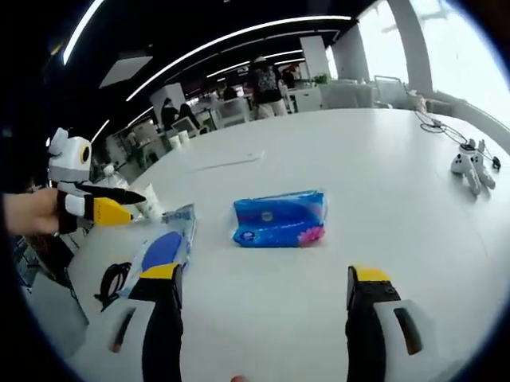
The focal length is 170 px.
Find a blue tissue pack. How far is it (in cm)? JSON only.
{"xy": [288, 219], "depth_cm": 24.1}
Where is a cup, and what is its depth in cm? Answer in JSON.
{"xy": [183, 134], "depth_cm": 102.4}
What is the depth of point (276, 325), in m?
0.133
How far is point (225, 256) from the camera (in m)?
0.225
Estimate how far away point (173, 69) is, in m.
3.684
